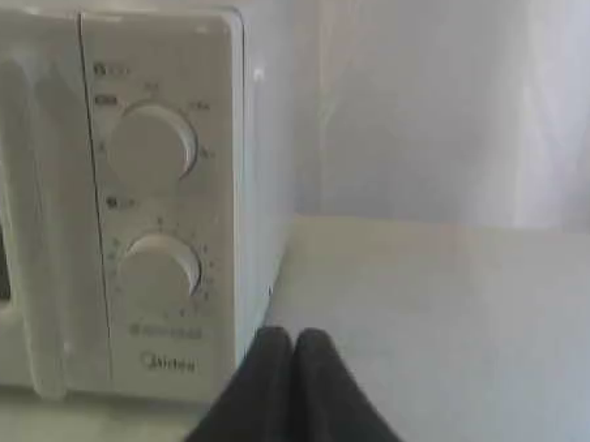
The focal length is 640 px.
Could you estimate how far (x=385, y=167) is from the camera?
65.8 centimetres

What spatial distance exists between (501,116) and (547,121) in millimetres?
42

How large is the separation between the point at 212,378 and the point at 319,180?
13.37 inches

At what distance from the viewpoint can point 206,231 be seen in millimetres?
334

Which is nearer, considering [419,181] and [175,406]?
[175,406]

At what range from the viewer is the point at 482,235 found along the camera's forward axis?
63.1 cm

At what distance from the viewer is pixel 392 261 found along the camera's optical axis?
0.584 metres

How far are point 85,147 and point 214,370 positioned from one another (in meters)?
0.145

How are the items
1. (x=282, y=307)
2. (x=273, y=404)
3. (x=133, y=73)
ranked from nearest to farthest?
(x=273, y=404) < (x=133, y=73) < (x=282, y=307)

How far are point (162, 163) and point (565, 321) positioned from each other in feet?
1.082

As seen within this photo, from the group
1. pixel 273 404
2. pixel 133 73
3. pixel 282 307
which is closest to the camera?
pixel 273 404

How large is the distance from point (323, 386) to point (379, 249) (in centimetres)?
52.0

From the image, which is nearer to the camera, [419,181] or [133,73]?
[133,73]

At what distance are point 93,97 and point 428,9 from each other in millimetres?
379

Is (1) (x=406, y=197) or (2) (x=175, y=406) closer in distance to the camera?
(2) (x=175, y=406)

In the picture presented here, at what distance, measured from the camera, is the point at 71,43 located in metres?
0.300

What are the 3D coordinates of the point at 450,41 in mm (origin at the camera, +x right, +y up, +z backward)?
(145, 167, -596)

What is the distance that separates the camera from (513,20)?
579mm

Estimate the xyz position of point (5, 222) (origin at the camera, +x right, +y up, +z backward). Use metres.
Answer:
(-0.154, -0.001, -0.344)

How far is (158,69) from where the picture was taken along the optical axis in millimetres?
299

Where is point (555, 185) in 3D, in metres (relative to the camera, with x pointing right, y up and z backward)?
(0.256, 0.035, -0.636)

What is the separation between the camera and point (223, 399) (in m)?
0.089

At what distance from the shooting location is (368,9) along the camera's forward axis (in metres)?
0.596
